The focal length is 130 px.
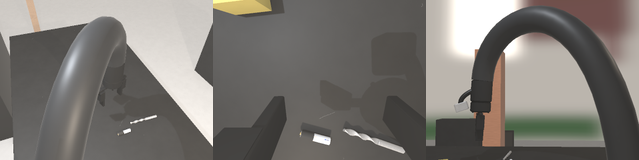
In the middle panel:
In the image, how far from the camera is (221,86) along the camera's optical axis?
169 mm

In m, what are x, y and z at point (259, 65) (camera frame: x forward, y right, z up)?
(0.160, -0.076, 0.019)

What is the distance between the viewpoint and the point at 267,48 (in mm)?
154

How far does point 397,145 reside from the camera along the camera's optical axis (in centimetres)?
19.6

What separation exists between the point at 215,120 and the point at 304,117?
5.11 inches

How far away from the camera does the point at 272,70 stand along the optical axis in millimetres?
162

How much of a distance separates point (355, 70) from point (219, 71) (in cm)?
17.5

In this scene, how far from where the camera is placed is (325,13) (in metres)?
0.14

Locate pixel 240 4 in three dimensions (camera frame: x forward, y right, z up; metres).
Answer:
(0.113, -0.071, 0.067)

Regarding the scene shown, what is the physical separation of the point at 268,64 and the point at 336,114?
0.12 m

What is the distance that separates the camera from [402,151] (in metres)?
0.19

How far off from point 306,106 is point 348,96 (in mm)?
60

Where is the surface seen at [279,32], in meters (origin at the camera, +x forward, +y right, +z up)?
(0.149, -0.048, 0.056)

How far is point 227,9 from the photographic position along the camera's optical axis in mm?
120

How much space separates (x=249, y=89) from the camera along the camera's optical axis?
0.17 m

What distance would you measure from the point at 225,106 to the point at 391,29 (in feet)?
0.78

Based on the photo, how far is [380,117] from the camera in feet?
0.59
